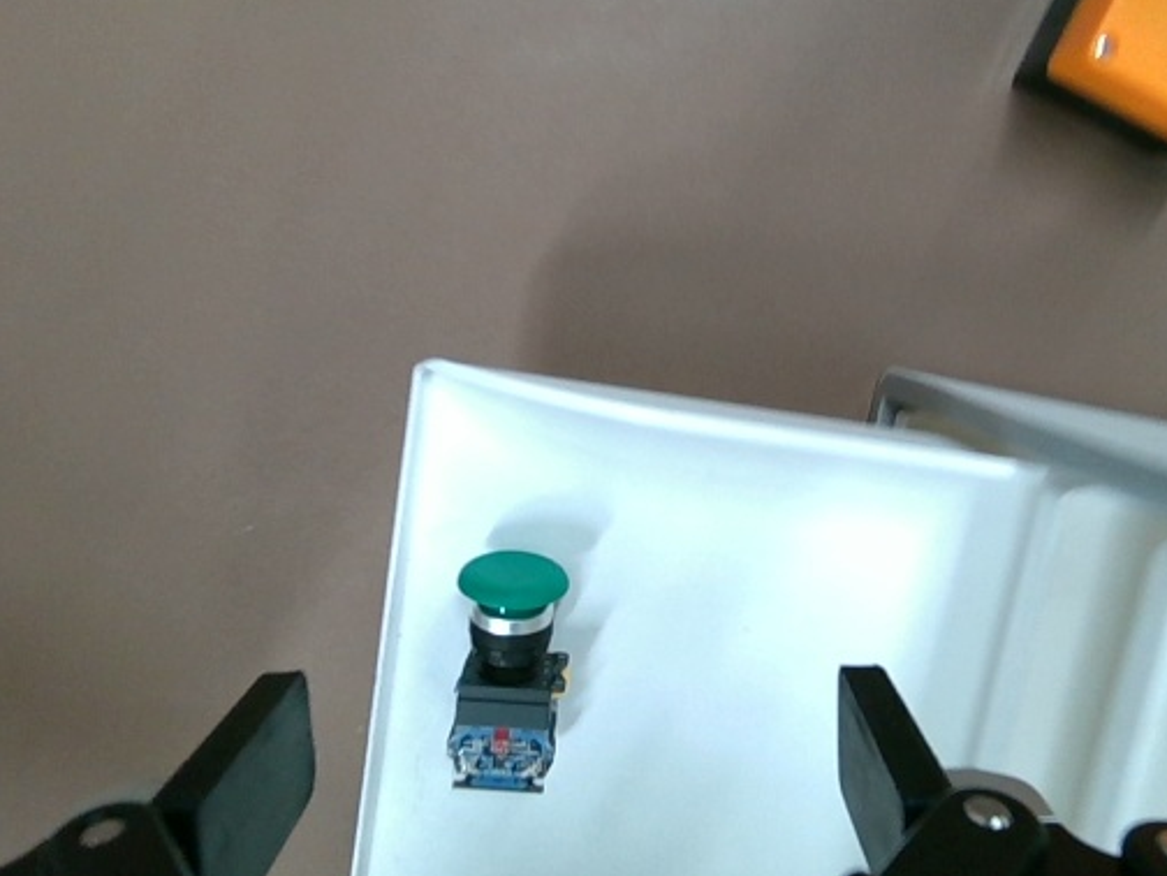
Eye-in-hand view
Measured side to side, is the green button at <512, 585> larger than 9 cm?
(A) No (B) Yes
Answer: A
